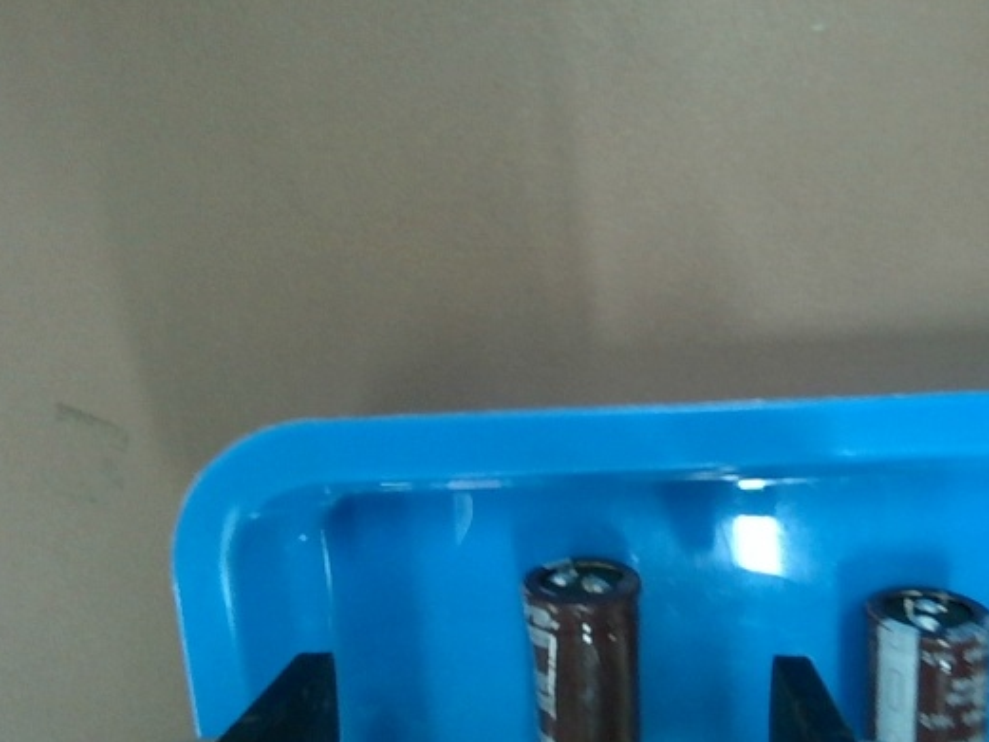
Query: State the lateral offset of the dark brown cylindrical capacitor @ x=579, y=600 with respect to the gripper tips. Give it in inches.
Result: 0.2 inches to the right
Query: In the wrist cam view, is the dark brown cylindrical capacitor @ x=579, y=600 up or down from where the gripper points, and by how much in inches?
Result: 0.8 inches up
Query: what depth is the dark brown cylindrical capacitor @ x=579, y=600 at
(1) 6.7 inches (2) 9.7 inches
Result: 1
